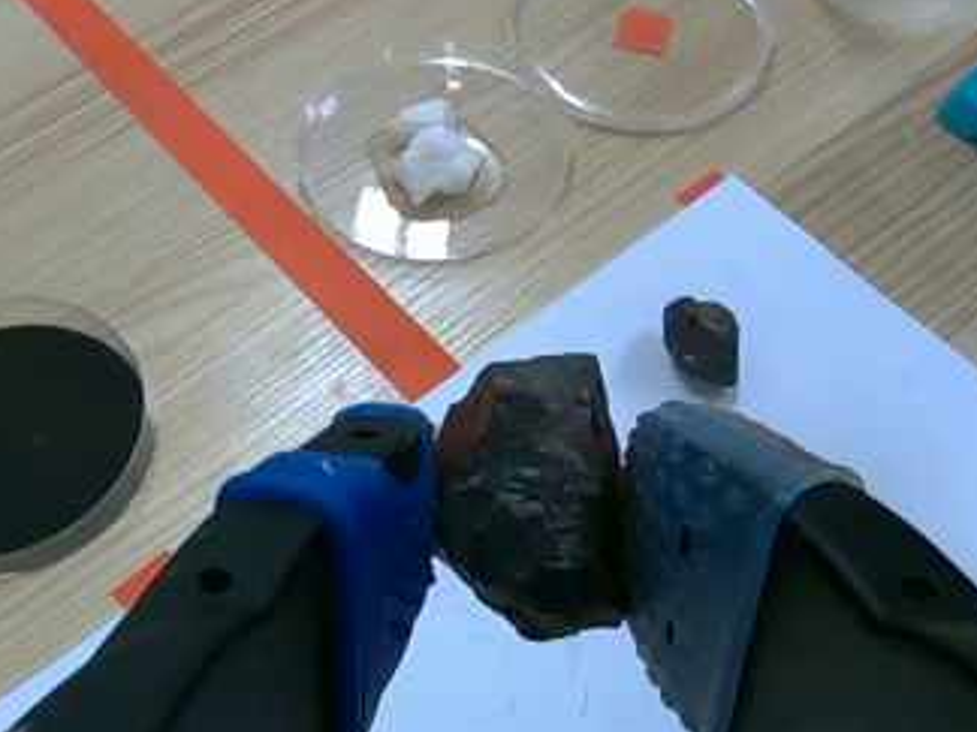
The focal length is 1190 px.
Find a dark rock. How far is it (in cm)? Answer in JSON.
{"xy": [529, 450], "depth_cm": 14.1}
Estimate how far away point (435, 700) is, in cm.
31.2
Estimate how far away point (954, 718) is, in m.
0.087
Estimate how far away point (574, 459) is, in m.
0.141
